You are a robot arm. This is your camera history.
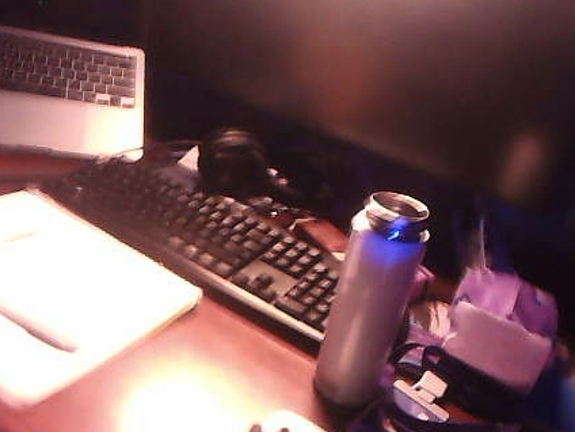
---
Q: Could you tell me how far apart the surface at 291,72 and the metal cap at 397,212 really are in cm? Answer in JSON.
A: {"result_cm": 46.6}
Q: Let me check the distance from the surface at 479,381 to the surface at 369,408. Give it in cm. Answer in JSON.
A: {"result_cm": 12.9}
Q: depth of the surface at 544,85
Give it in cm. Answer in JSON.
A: {"result_cm": 72.1}
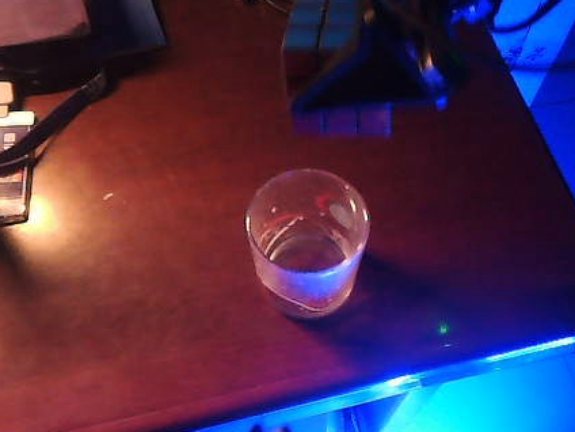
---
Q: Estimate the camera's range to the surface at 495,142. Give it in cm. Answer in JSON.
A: {"result_cm": 53.4}
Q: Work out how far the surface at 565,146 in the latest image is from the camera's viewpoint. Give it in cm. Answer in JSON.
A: {"result_cm": 150.1}
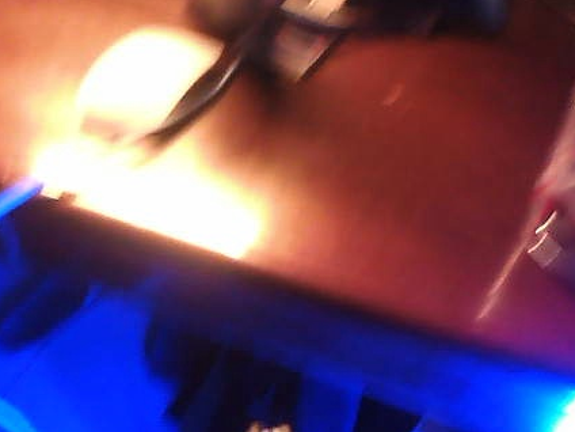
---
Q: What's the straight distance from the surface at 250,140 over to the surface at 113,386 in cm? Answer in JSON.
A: {"result_cm": 83.0}
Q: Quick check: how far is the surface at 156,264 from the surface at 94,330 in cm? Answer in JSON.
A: {"result_cm": 90.6}
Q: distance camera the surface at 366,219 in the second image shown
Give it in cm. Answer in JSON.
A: {"result_cm": 39.5}
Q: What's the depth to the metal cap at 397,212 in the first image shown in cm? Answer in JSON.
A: {"result_cm": 51.8}
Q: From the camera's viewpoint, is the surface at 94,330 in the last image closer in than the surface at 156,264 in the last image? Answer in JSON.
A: {"result": false}
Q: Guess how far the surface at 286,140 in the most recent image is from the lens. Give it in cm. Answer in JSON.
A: {"result_cm": 37.3}
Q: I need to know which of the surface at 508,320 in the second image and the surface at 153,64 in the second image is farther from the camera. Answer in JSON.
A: {"result": "surface at 153,64 in the second image"}
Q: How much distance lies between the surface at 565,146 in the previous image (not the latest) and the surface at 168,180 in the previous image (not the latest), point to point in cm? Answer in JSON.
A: {"result_cm": 127.0}
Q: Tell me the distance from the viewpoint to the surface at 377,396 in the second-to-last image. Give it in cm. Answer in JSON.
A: {"result_cm": 47.0}
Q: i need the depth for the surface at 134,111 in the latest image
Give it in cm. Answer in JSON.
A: {"result_cm": 36.2}
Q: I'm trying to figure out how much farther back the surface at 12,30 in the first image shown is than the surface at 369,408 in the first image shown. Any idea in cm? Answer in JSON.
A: {"result_cm": 44.8}
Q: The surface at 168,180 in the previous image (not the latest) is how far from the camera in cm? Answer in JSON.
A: {"result_cm": 52.1}
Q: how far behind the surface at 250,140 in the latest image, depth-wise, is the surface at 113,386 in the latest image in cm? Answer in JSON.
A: {"result_cm": 71.1}
